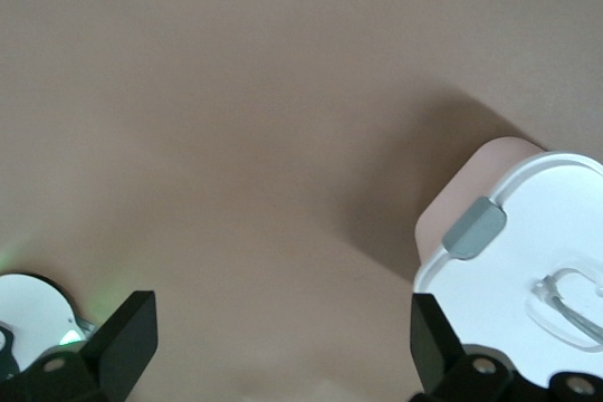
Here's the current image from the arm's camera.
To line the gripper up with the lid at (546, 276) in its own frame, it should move 25.2 centimeters right and 8.9 centimeters down.
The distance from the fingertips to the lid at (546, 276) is 38.0 centimeters.
